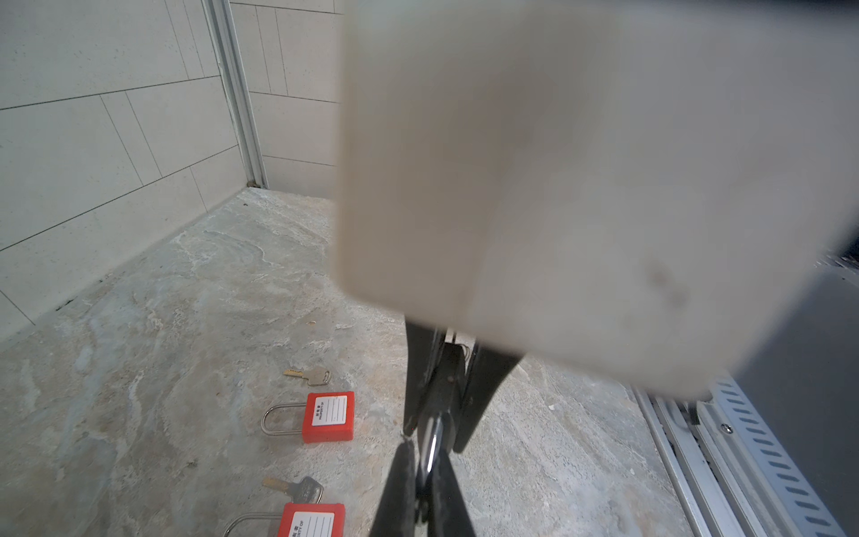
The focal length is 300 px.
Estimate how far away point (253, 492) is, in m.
0.25
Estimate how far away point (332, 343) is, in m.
0.37
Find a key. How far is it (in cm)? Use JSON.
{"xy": [305, 491], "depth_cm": 25.5}
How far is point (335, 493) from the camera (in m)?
0.26
